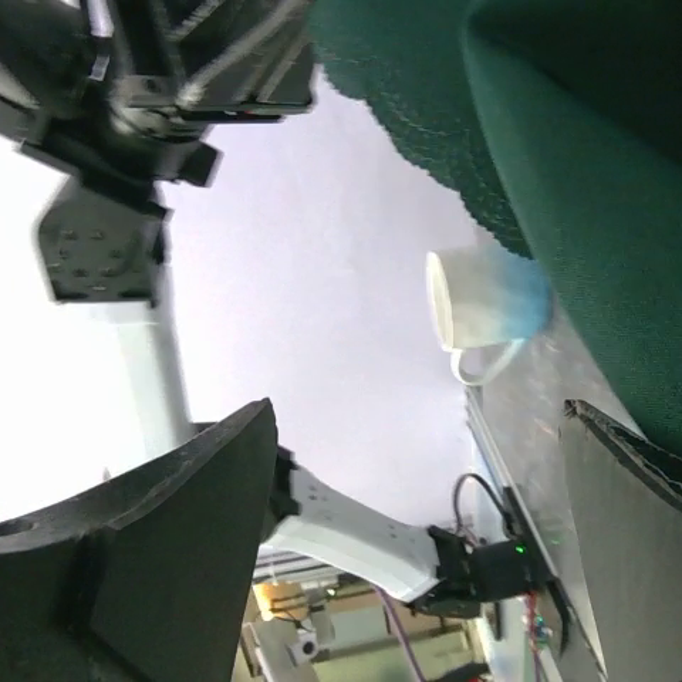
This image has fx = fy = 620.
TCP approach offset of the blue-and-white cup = 0.260 meters
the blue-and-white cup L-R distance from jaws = Right: 0.052 meters
